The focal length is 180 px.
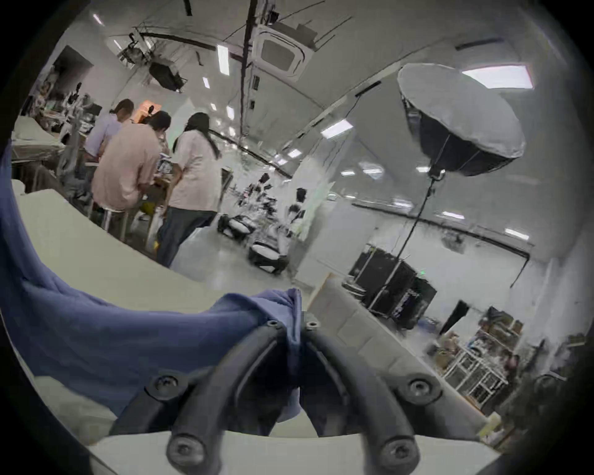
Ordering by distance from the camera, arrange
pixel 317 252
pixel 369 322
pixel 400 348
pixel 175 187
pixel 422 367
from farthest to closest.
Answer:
pixel 317 252, pixel 175 187, pixel 369 322, pixel 400 348, pixel 422 367

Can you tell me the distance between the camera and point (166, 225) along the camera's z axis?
1.003m

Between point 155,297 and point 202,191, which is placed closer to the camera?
point 155,297

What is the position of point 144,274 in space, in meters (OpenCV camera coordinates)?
(-0.723, 0.174, 0.618)

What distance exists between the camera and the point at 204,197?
1041 mm

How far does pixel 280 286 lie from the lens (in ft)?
9.032

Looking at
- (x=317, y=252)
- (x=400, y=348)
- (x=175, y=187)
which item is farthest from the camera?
(x=317, y=252)

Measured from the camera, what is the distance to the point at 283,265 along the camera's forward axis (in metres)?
2.939

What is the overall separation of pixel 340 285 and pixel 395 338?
1.652 feet

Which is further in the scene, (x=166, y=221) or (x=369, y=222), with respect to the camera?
(x=369, y=222)

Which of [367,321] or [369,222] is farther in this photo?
[369,222]

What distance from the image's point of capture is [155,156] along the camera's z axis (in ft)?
2.964

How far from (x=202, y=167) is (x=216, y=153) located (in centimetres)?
13.7

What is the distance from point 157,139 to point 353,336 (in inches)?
69.08

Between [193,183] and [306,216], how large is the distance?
81.45 inches

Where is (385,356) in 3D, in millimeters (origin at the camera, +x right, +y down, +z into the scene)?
(345, 461, 524)

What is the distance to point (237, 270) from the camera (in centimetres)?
243.5

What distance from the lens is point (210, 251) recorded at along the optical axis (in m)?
2.419

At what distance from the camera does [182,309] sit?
0.614 m

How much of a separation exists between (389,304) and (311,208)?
260.7cm

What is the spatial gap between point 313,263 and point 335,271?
0.457 m

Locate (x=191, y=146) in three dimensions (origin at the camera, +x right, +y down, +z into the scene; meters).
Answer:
(-0.647, -0.562, 0.866)

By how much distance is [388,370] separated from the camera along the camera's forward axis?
1.566 ft
